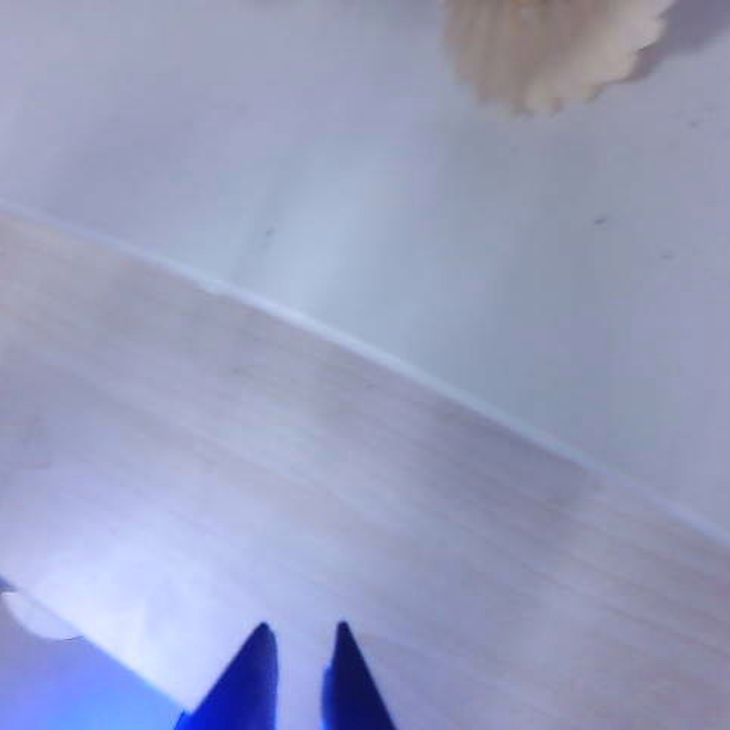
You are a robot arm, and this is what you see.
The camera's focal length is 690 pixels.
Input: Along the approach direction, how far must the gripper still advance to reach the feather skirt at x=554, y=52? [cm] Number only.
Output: 17.5
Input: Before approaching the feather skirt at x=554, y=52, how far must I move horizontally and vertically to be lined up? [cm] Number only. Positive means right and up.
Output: [+6.2, +5.1]
